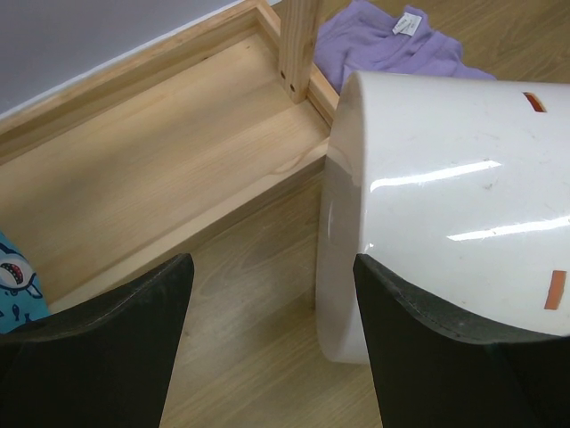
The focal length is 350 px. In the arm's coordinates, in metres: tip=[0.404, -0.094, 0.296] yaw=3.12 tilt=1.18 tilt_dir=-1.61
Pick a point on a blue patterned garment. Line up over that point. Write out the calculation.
Blue patterned garment: at (22, 303)
Going straight down, the gripper lands at: (273, 303)
Offset right in the image: about -0.229 m
Offset up in the image: about -0.007 m
Image right, in the arm's axes = (cos(yaw), sin(yaw)) = (cos(3.12), sin(3.12)) = (-1.000, 0.022)
Image up, in the arm's axes = (-sin(yaw), cos(yaw)) = (-0.022, -1.000)
Move = offset right * image right + offset up * image up = -0.229 * (-1.000, 0.022) + (-0.007) * (-0.022, -1.000) = (0.229, 0.002) m
Target = tip + move = (0.404, -0.094) + (0.229, 0.002) = (0.633, -0.092) m
Length of the move = sqrt(0.229^2 + 0.002^2) = 0.229 m
Already lined up (within 0.02 m)? 0.229 >= 0.02, so no
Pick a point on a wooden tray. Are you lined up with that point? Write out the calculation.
Wooden tray: at (141, 160)
Going straight down, the gripper lands at: (273, 303)
Offset right in the image: about -0.169 m
Offset up in the image: about 0.175 m
Image right, in the arm's axes = (cos(yaw), sin(yaw)) = (cos(3.12), sin(3.12)) = (-1.000, 0.022)
Image up, in the arm's axes = (-sin(yaw), cos(yaw)) = (-0.022, -1.000)
Move = offset right * image right + offset up * image up = -0.169 * (-1.000, 0.022) + 0.175 * (-0.022, -1.000) = (0.165, -0.179) m
Target = tip + move = (0.404, -0.094) + (0.165, -0.179) = (0.569, -0.273) m
Length of the move = sqrt(0.165^2 + (-0.179)^2) = 0.243 m
Lined up (within 0.02 m)? 0.243 >= 0.02, so no
